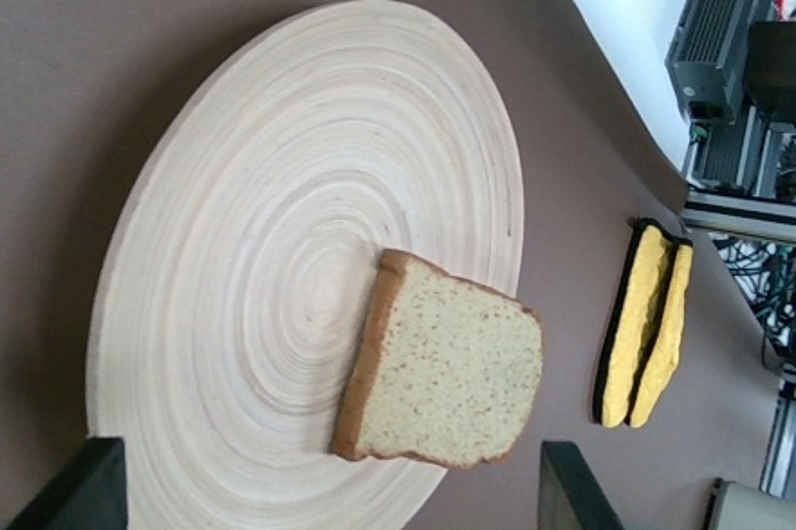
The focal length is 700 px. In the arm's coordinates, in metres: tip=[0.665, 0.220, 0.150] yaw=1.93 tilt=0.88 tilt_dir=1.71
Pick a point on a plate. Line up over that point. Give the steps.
Plate: pixel (351, 136)
Spot straight below the gripper: (35, 292)
Error right in the image ≈ 0.163 m
Error up in the image ≈ 0.037 m
Image right, in the arm's axes = (cos(yaw), sin(yaw)) = (cos(1.93), sin(1.93)) = (-0.352, 0.936)
Image up, in the arm's axes = (-sin(yaw), cos(yaw)) = (-0.936, -0.352)
Move = error right · image right + error up · image up = 0.163 · (-0.352, 0.936) + 0.037 · (-0.936, -0.352) = (-0.092, 0.140) m
Target = tip + move = (0.665, 0.220) + (-0.092, 0.140) = (0.573, 0.360) m
Distance to move = √((-0.092)² + 0.140²) = 0.168 m
Lined up to begin with (within 0.02 m)? 0.168 ≥ 0.02, so no
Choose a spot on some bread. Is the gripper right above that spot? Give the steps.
Bread: pixel (448, 370)
Spot straight below the gripper: (35, 292)
Error right in the image ≈ 0.211 m
Error up in the image ≈ -0.109 m
Image right, in the arm's axes = (cos(yaw), sin(yaw)) = (cos(1.93), sin(1.93)) = (-0.352, 0.936)
Image up, in the arm's axes = (-sin(yaw), cos(yaw)) = (-0.936, -0.352)
Move = error right · image right + error up · image up = 0.211 · (-0.352, 0.936) + (-0.109) · (-0.936, -0.352) = (0.028, 0.236) m
Target = tip + move = (0.665, 0.220) + (0.028, 0.236) = (0.693, 0.456) m
Distance to move = √(0.028² + 0.236²) = 0.238 m
Lined up (within 0.02 m)? 0.238 ≥ 0.02, so no
